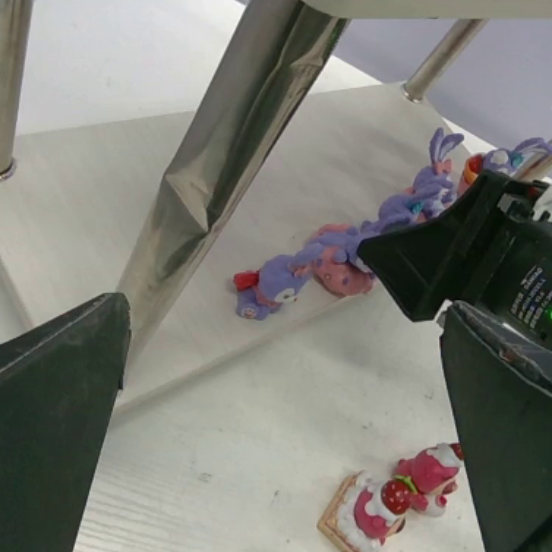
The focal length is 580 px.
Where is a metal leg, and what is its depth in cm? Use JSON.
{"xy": [278, 51], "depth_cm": 14.4}
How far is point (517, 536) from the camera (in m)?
0.10
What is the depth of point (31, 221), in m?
0.36
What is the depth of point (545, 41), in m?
0.73
